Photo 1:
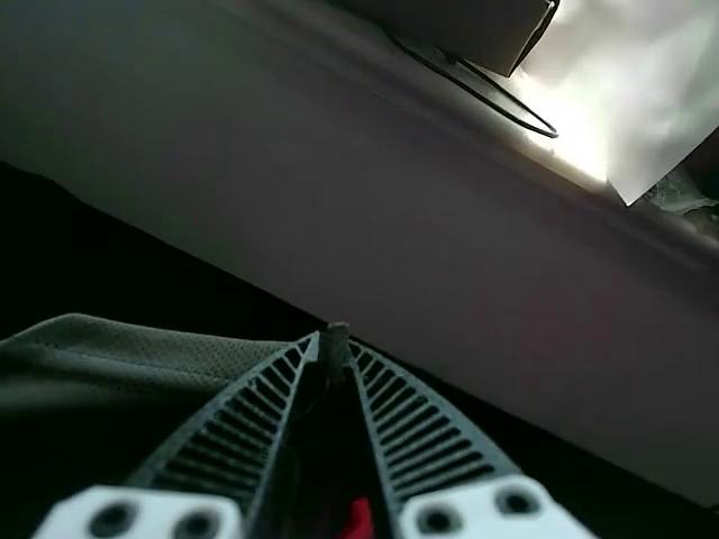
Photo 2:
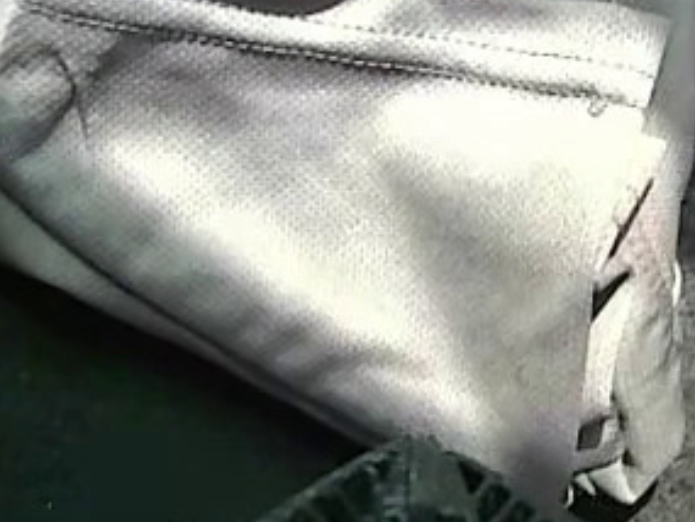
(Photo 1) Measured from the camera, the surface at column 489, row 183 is three hundred seventy-nine millimetres away.
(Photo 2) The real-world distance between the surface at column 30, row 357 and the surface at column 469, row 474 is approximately one hundred forty-three millimetres.
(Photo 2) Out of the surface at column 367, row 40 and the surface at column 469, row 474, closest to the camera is the surface at column 469, row 474.
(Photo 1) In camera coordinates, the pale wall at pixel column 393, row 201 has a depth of four hundred nine millimetres.
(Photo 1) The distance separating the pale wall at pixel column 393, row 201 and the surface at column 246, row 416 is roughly three hundred twenty-three millimetres.
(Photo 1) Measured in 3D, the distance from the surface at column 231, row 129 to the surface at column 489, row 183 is two hundred four millimetres.
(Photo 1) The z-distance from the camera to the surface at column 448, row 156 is three hundred seventy-three millimetres.
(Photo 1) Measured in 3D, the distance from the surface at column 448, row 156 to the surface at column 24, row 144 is three hundred ninety-four millimetres.
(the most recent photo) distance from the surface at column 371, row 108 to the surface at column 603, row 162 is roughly forty-six millimetres
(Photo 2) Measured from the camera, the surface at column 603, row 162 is two hundred nine millimetres away.
